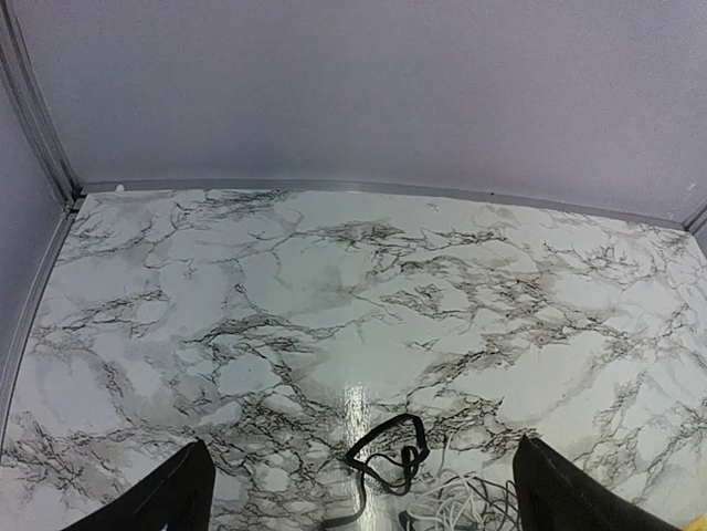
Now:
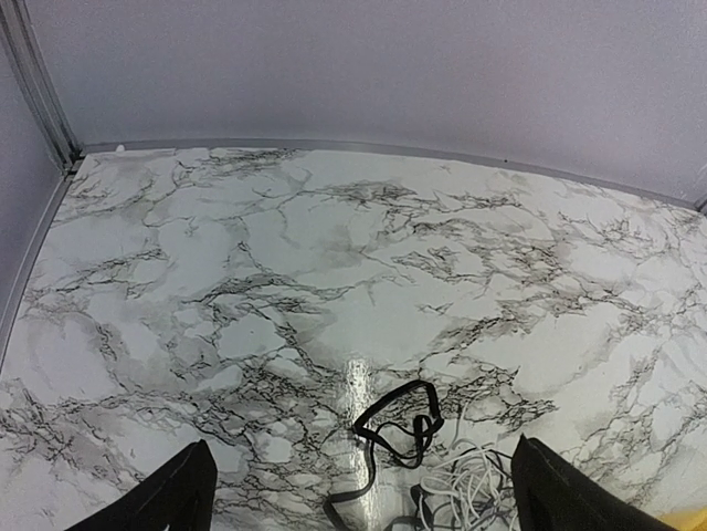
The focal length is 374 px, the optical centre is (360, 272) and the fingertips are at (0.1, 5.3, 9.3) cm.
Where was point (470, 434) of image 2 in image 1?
[455, 462]
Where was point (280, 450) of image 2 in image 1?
[277, 480]
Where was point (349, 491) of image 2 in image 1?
[342, 517]
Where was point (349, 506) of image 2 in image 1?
[343, 530]
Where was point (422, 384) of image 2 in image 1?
[409, 417]
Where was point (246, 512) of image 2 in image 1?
out of view
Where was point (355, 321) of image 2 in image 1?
[345, 358]
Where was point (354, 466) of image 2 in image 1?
[346, 494]
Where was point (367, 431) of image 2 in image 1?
[357, 463]
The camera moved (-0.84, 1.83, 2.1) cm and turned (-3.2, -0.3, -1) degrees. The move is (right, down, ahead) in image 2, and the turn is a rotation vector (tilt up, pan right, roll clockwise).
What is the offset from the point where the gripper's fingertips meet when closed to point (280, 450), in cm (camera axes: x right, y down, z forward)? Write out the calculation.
In image 1: (277, 480)
Lens distortion: too large to triangulate
Depth ≈ 26.2 cm
Right of the camera ≈ -6.2 cm
Down from the camera ≈ 13.7 cm
From the fingertips = (right, down, depth) − fingertips = (-6.2, 13.7, 26.2) − (0.1, 5.3, 9.3) = (-6.3, 8.4, 16.9) cm
Between the fingers? no
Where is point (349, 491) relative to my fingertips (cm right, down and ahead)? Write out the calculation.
In image 1: (342, 517)
Lens distortion: too large to triangulate
Depth ≈ 25.2 cm
Right of the camera ≈ -0.8 cm
Down from the camera ≈ 16.7 cm
From the fingertips = (right, down, depth) − fingertips = (-0.8, 16.7, 25.2) − (0.1, 5.3, 9.3) = (-0.9, 11.4, 15.9) cm
Between the fingers? no
